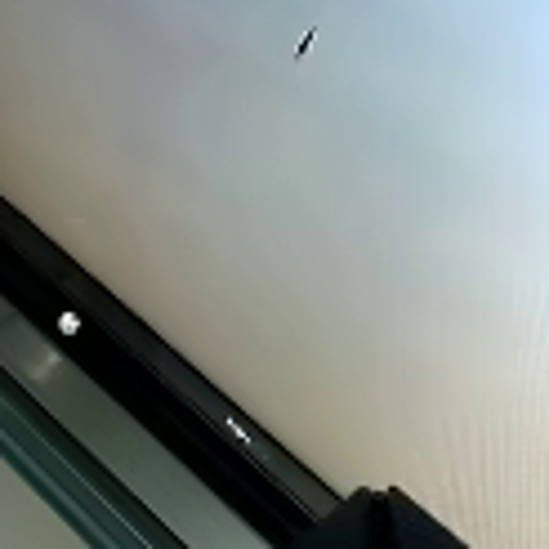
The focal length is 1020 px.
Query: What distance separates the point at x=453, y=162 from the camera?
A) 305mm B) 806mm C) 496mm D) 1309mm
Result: A)
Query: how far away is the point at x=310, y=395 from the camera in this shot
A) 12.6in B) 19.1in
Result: A)
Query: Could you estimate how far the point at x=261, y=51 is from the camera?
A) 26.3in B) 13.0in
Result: B)
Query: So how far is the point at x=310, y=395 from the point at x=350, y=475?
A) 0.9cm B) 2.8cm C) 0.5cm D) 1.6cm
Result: B)
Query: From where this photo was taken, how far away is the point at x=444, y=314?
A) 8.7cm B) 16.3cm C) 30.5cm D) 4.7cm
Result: C)
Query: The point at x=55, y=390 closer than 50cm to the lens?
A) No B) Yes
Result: B)
